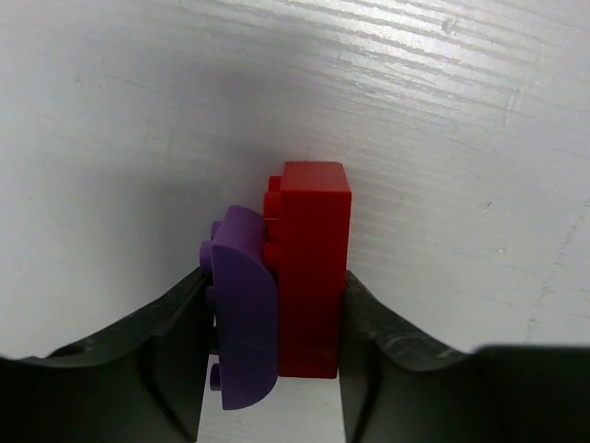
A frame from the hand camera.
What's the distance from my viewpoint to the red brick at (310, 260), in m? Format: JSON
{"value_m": 0.11}

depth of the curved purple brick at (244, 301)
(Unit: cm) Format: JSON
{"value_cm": 12}

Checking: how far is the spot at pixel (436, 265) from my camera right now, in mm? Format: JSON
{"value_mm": 151}

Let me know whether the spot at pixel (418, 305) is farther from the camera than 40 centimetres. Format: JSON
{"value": false}

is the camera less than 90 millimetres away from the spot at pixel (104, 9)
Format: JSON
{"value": false}

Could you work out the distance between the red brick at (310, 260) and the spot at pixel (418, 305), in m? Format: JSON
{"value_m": 0.07}

